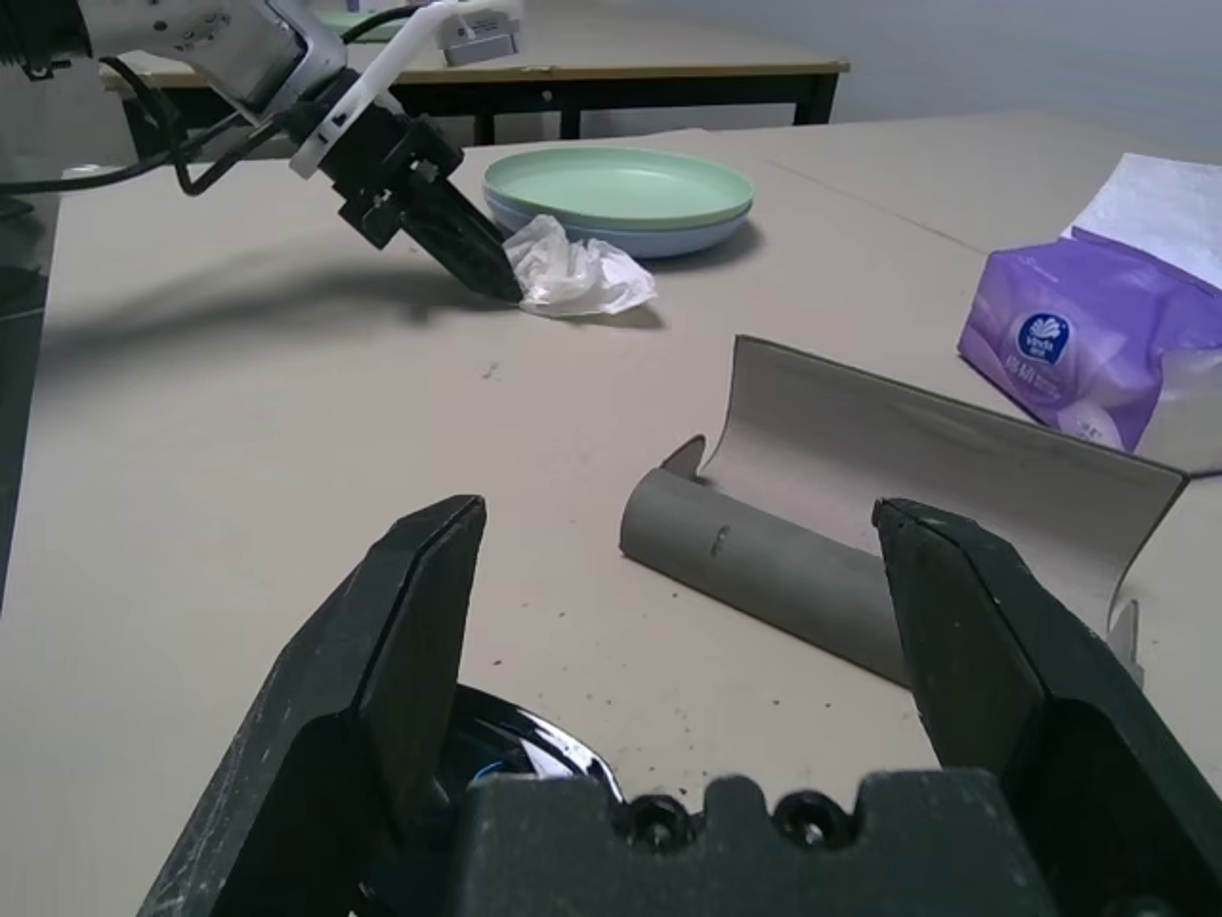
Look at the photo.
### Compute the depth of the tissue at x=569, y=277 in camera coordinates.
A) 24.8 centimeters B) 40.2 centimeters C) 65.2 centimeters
B) 40.2 centimeters

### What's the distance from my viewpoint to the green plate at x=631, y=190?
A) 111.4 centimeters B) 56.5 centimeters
B) 56.5 centimeters

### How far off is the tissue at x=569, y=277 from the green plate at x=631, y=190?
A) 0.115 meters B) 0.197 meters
B) 0.197 meters

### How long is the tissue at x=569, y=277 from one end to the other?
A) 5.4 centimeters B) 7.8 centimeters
B) 7.8 centimeters

